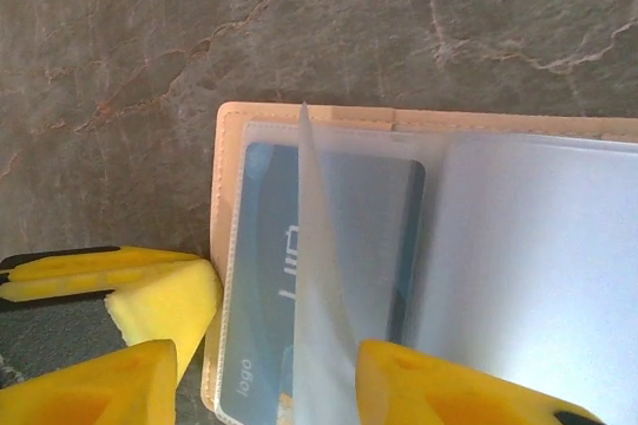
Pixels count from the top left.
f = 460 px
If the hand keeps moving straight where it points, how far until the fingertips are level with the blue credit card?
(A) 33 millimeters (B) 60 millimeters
A
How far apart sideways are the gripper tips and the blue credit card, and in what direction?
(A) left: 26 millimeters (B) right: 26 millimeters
B
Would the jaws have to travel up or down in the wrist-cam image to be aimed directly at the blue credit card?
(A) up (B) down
A
